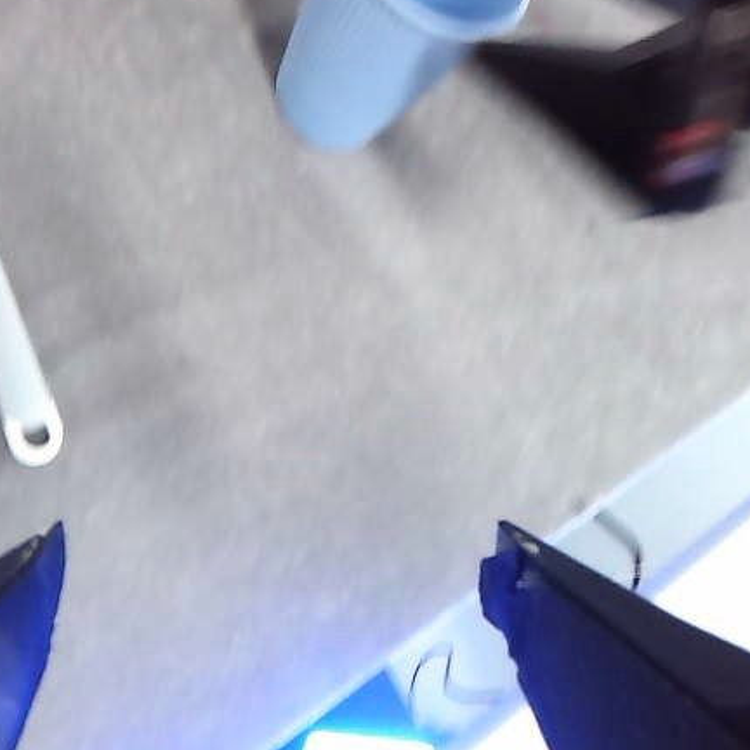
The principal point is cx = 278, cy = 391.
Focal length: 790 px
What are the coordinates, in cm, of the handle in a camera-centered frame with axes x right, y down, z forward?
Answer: [-9.5, 0.6, 30.0]
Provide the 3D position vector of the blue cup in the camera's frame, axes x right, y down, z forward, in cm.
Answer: [3.9, -14.1, 31.5]
